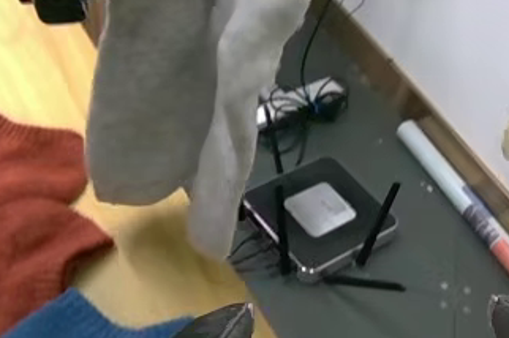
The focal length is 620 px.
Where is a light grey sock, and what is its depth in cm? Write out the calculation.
Location: (154, 82)
Edge pixels: (97, 67), (214, 87)
Span in the image = √((214 − 97)² + (87 − 67)²) = 119 px
Physical span ≈ 5.2 cm
Distance = focal length × physical span / span in the image = 620 × 5.2 / 119 = 27.1 cm
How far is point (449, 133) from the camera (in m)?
1.329
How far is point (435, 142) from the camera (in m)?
1.379
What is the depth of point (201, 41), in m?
0.271
